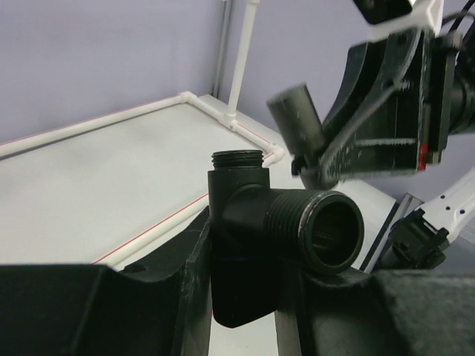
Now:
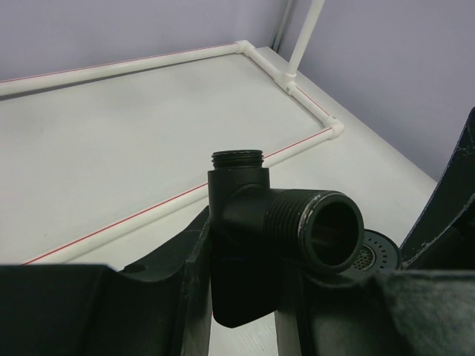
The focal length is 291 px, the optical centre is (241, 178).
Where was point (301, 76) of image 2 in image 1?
[240, 114]
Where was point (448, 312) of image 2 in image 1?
on the gripper
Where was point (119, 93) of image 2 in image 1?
[78, 150]
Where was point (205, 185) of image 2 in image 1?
[171, 217]
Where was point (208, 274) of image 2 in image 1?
on the gripper
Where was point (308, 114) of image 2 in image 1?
[252, 145]
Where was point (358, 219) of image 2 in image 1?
on the gripper
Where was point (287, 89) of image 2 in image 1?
[231, 127]
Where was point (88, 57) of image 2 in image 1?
[44, 123]
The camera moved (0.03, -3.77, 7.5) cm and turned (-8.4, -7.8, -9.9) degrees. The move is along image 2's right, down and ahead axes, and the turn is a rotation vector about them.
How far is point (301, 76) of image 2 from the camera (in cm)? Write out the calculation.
In image 1: (240, 114)
Lens distortion: small
With the camera's turn undone = (240, 114) rotated by (8.4, 7.8, 9.9) degrees = (296, 71)
Shift in x = 296 - 301 = -5 px, too small to triangulate
Depth ~ 85.7 cm
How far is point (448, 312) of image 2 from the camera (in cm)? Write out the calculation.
In image 1: it moves with the camera, so can't triangulate
Depth ~ 3.1 cm
